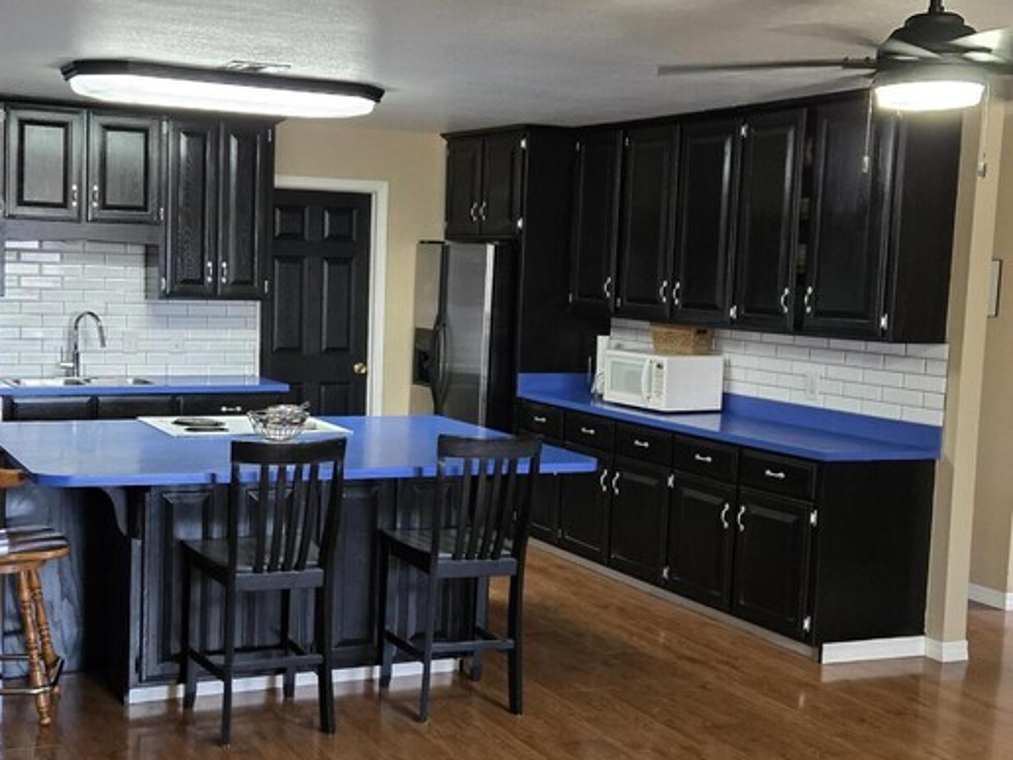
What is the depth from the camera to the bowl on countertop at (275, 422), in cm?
515.2
